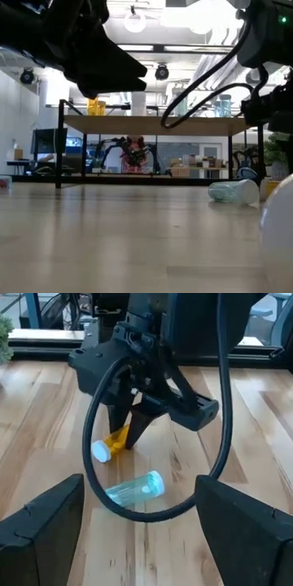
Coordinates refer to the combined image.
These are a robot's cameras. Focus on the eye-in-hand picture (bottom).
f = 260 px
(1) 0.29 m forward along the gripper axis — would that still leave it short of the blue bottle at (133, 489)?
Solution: No
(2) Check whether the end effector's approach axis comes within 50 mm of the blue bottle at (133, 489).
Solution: No
